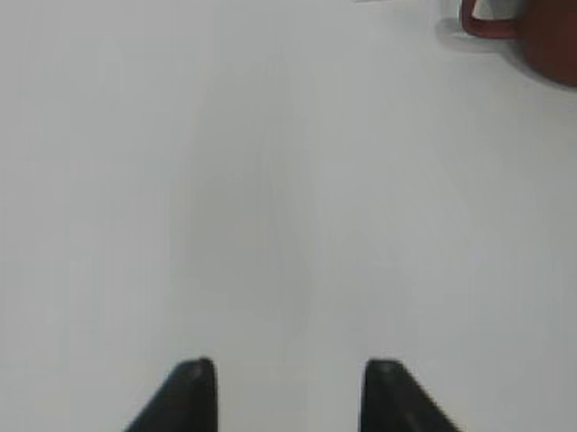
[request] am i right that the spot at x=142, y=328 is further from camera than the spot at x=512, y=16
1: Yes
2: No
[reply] 2: No
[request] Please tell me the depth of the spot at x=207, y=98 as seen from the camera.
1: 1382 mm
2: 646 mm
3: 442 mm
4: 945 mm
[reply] 3: 442 mm
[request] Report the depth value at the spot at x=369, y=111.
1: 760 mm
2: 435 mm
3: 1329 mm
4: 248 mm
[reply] 2: 435 mm
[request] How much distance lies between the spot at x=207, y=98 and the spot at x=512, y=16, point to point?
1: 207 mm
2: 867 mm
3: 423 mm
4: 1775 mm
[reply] 1: 207 mm
